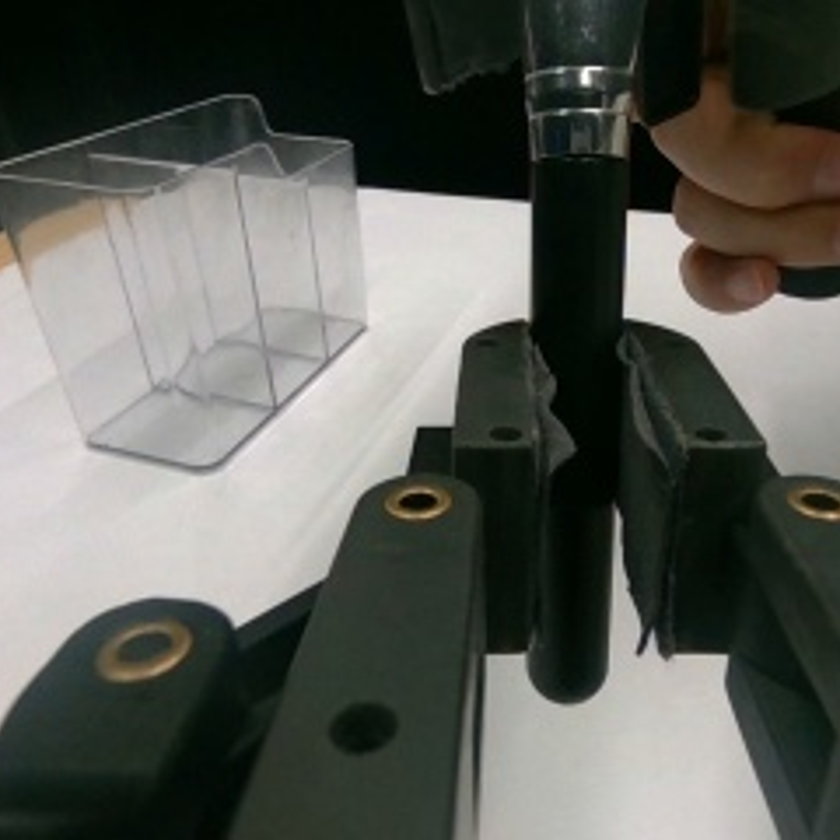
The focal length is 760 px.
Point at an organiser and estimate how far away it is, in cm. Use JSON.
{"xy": [194, 278], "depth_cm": 24.3}
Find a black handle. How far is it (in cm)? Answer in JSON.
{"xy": [575, 351], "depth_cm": 9.6}
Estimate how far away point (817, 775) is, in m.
0.067
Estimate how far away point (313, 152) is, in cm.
32.7
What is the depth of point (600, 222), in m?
0.090
